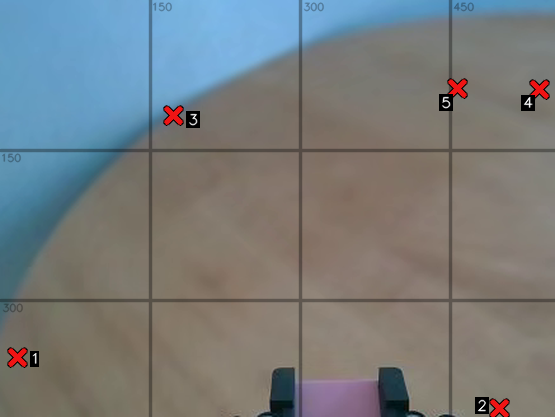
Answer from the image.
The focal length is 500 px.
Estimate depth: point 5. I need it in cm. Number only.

40.0

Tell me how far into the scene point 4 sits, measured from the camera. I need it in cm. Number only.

37.6

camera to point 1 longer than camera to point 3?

Nope

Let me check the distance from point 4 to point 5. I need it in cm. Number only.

6.0

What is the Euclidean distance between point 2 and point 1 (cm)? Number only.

28.7

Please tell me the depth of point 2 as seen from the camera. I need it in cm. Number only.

22.5

